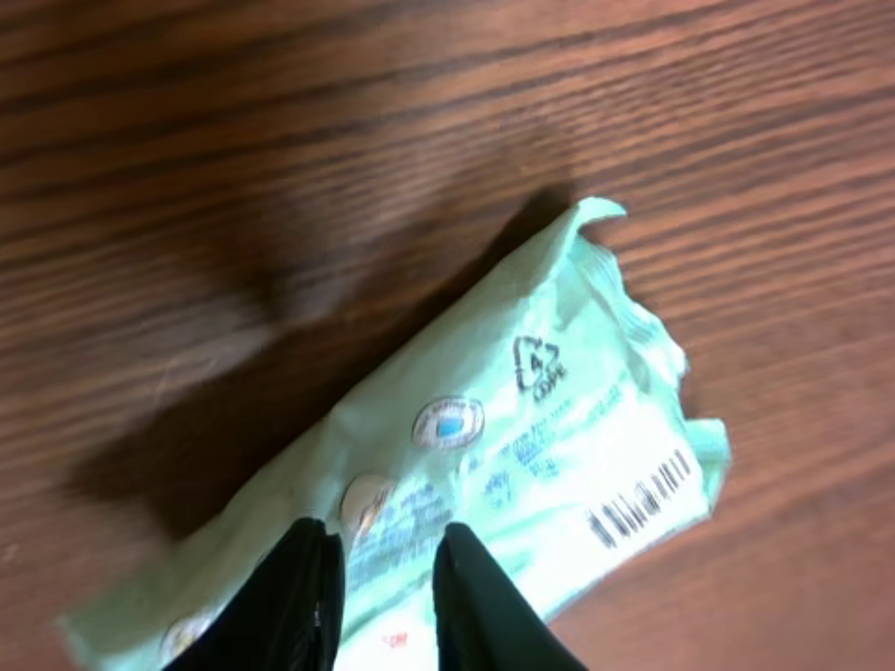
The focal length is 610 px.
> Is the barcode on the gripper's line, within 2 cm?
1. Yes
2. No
2
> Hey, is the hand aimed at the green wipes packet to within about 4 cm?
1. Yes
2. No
1
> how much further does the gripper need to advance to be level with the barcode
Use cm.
1.5 cm.
